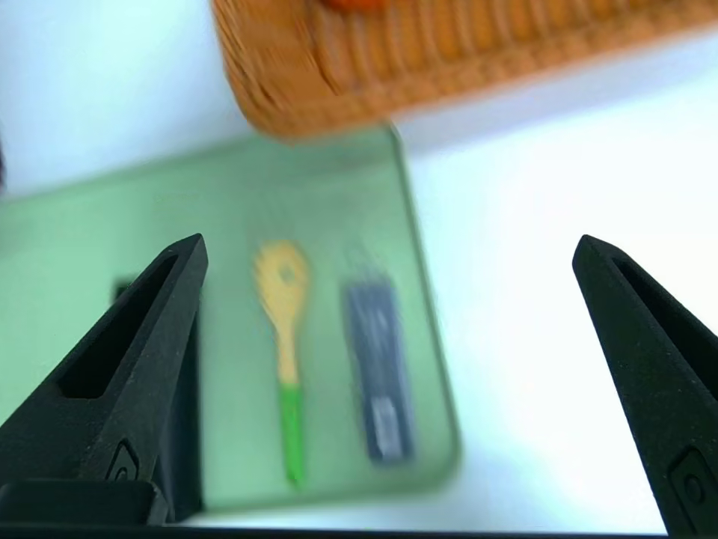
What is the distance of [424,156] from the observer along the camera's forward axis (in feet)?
1.105

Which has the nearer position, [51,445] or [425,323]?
[51,445]

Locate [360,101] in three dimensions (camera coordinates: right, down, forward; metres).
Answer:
(0.001, -0.089, 0.258)

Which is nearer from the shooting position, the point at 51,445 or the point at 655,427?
the point at 51,445

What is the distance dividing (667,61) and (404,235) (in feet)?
0.652

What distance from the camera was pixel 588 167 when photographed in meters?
0.320

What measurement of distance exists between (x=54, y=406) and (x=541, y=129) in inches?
12.76

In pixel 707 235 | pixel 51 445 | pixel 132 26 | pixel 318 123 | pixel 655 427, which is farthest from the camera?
pixel 132 26

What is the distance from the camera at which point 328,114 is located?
0.857ft

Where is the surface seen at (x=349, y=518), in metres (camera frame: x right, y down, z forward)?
(-0.007, 0.179, 0.347)

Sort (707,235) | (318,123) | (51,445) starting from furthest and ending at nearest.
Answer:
(707,235)
(318,123)
(51,445)

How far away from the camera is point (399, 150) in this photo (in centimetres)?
33.6

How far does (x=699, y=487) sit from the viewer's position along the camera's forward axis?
7.4 centimetres

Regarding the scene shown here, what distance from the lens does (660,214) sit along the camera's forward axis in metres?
0.313

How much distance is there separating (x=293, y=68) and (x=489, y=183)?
0.485 ft

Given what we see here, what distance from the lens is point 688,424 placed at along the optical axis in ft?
0.252

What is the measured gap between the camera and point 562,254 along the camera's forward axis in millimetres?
322

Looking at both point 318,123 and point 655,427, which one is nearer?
point 655,427

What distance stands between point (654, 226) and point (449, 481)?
0.216 m

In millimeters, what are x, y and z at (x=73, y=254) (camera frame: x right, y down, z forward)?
(-227, -12, 377)

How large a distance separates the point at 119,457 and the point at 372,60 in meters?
0.310

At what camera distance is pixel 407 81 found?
25.5cm

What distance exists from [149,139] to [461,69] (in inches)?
9.60
